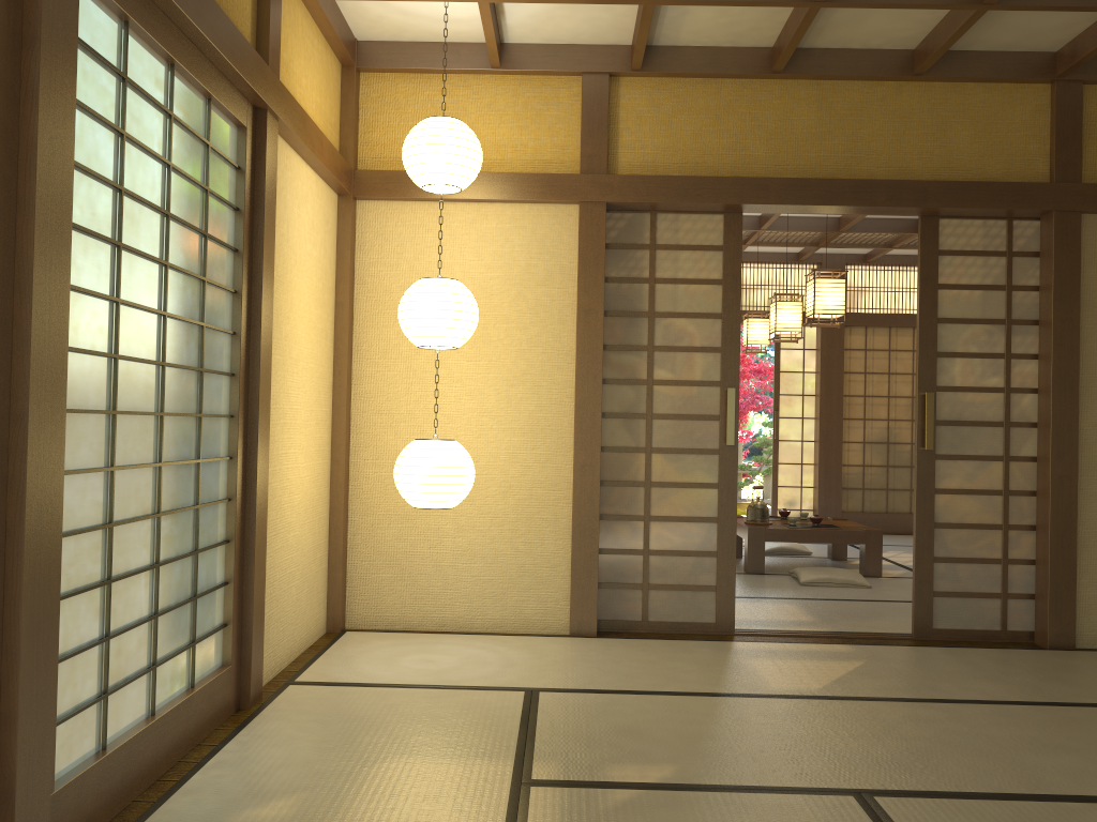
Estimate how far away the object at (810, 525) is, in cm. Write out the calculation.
Edge pixels: (782, 525), (837, 525)
Physical size: about 42.4 cm
Size in the image = 837 - 782 = 55 px
Focal length: about 950 px
Depth = focal length * physical size / size in the image = 950 * 42.4 / 55 = 732.4 cm
